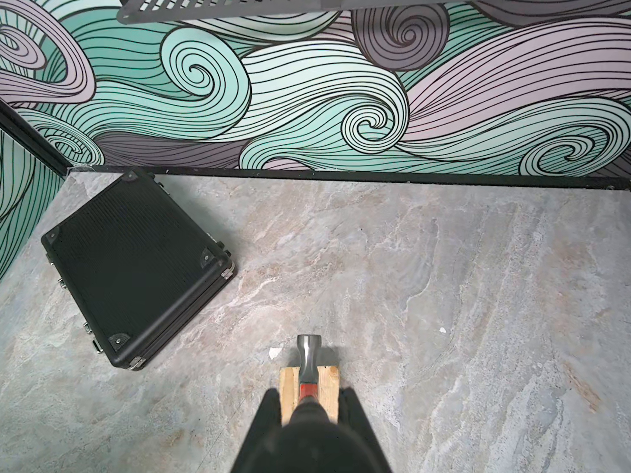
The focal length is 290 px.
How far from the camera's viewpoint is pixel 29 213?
0.635 m

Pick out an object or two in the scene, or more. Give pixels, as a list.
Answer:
- hammer [308, 353]

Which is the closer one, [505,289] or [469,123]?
[505,289]

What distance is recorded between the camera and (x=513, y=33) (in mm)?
386

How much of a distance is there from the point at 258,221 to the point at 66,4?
1.345 ft

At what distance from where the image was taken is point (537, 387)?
391 mm

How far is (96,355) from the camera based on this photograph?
1.477ft

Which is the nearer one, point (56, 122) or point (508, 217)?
point (508, 217)

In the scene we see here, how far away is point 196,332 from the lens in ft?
1.490

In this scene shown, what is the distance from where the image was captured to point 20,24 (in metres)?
0.442

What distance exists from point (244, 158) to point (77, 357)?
1.455 ft

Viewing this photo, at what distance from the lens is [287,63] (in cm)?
44.9

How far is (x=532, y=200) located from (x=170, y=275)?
62.1 centimetres

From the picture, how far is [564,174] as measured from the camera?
0.563 meters

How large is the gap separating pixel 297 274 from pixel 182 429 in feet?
0.865

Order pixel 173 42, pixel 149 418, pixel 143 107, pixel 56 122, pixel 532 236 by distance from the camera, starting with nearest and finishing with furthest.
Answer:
1. pixel 149 418
2. pixel 173 42
3. pixel 532 236
4. pixel 143 107
5. pixel 56 122

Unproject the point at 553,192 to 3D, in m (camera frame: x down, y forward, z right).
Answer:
(-0.071, 0.529, 0.419)

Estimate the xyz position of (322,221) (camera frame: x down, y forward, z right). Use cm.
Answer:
(-2.5, 53.7, 1.3)
